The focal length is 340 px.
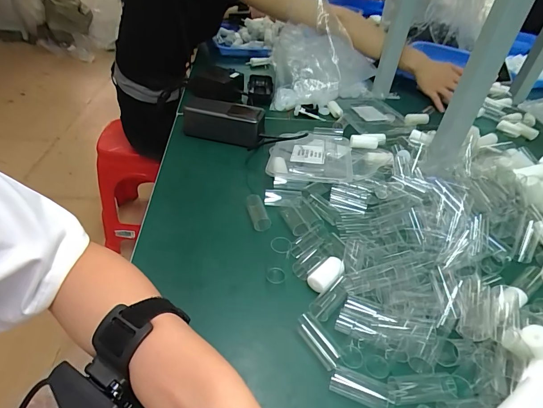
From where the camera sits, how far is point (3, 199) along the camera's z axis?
0.827 ft

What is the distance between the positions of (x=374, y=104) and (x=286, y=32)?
26.5 cm

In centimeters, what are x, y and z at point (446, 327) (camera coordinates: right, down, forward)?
(16.2, 11.5, 32.3)

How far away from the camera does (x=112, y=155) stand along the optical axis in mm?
1098

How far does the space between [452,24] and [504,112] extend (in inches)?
20.03

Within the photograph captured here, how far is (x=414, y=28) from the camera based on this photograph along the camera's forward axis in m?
1.181

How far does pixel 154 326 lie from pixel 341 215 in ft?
0.931

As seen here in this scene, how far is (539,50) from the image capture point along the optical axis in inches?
31.74

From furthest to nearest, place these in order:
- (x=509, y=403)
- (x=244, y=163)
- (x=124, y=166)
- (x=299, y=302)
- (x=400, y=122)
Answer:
(x=124, y=166) → (x=400, y=122) → (x=244, y=163) → (x=299, y=302) → (x=509, y=403)

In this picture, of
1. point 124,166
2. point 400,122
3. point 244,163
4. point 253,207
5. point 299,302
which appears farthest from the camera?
point 124,166

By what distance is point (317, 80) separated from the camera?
69.7 cm

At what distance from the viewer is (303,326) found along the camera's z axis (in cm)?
31.3

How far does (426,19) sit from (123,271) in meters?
1.248

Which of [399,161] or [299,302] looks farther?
[399,161]

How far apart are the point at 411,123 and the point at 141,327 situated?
2.150 feet

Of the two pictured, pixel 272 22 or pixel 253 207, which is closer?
pixel 253 207

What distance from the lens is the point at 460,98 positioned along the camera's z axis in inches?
19.96

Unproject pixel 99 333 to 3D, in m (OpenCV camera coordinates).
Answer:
(-0.120, 0.091, 0.234)

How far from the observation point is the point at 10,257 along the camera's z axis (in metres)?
0.251

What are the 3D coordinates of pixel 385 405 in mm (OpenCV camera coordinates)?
(91, 160, 273)

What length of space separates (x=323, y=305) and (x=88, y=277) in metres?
0.215

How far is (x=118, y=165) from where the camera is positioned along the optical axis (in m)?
1.106

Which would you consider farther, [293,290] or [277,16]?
[277,16]
